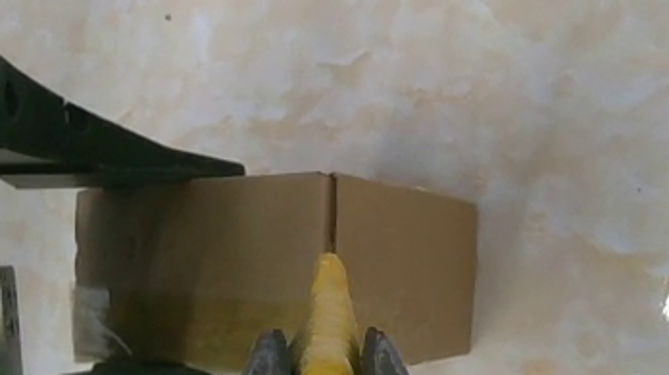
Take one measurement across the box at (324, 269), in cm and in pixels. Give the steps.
Physical span ≈ 14.9 cm
Endpoints: (75, 282), (476, 262)
Apparent span = √((476 - 75)² + (282 - 262)²) = 401 px
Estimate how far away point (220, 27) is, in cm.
38.2
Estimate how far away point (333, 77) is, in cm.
34.3
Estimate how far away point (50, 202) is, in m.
0.441
